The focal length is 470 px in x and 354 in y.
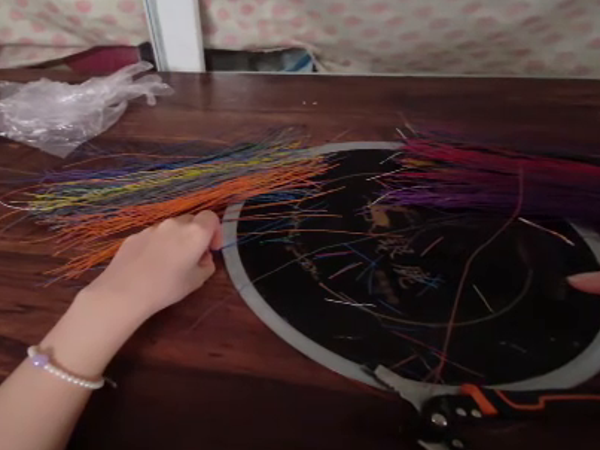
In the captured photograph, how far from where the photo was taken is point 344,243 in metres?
0.443

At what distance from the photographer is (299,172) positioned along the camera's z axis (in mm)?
483

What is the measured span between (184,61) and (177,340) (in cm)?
48.9

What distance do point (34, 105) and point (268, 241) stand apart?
13.71 inches

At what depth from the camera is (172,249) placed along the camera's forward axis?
1.071ft

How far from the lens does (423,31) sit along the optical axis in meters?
0.697

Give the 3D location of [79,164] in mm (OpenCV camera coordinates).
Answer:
(-240, -83, 476)

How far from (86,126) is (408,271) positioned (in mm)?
380

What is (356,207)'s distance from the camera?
0.470 meters

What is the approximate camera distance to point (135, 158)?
1.609 ft

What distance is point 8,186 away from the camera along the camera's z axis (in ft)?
1.446

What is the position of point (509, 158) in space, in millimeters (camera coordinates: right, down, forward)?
(192, -87, 486)

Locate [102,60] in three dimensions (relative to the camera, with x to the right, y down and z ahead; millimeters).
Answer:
(-368, -407, 778)

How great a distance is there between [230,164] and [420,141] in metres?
0.191

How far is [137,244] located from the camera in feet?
1.077

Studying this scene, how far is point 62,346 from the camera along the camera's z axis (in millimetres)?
278
